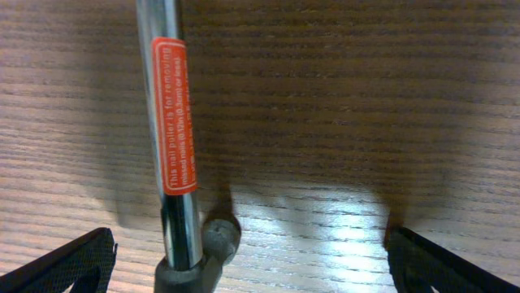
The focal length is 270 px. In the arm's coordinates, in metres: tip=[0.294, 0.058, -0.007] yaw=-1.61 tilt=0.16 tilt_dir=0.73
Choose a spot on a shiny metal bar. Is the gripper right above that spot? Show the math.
Shiny metal bar: pixel (158, 11)
Where the gripper would land: (261, 229)
Offset right in the picture ≈ -0.018 m
Offset up in the picture ≈ 0.071 m
Picture right, in the arm's axes = (cos(yaw), sin(yaw)) = (cos(-1.61), sin(-1.61)) = (-0.039, -0.999)
Picture up, in the arm's axes = (-sin(yaw), cos(yaw)) = (0.999, -0.039)
Move = offset right × picture right + offset up × picture up = -0.018 × (-0.039, -0.999) + 0.071 × (0.999, -0.039) = (0.072, 0.015) m
Target = tip + move = (0.294, 0.058) + (0.072, 0.015) = (0.366, 0.073) m
Distance to move = √(0.072² + 0.015²) = 0.074 m
Lined up (within 0.02 m)? 0.074 ≥ 0.02, so no
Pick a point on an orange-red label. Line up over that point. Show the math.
Orange-red label: pixel (168, 48)
Where the gripper would land: (261, 229)
Offset right in the picture ≈ -0.017 m
Offset up in the picture ≈ 0.064 m
Picture right, in the arm's axes = (cos(yaw), sin(yaw)) = (cos(-1.61), sin(-1.61)) = (-0.039, -0.999)
Picture up, in the arm's axes = (-sin(yaw), cos(yaw)) = (0.999, -0.039)
Move = offset right × picture right + offset up × picture up = -0.017 × (-0.039, -0.999) + 0.064 × (0.999, -0.039) = (0.065, 0.014) m
Target = tip + move = (0.294, 0.058) + (0.065, 0.014) = (0.359, 0.072) m
Distance to move = √(0.065² + 0.014²) = 0.066 m
Already lined up (within 0.02 m)? 0.066 ≥ 0.02, so no
